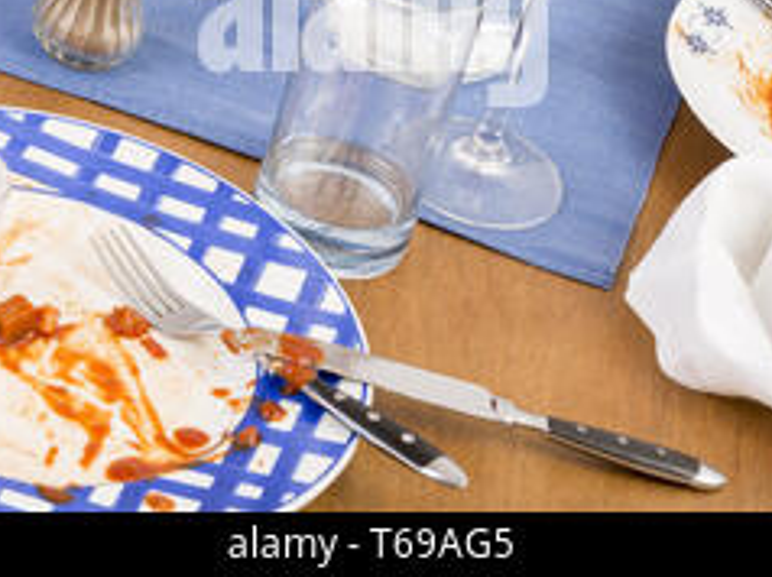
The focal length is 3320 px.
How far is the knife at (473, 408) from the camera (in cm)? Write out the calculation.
Opposite edges: (235, 334), (725, 480)
Real size across the line of sight ≈ 22.2 cm
Size in the image = sqrt((725 - 235)^2 + (480 - 334)^2) = 511 px
Depth = focal length * real size / size in the image = 3320 * 22.2 / 511 = 144.2 cm
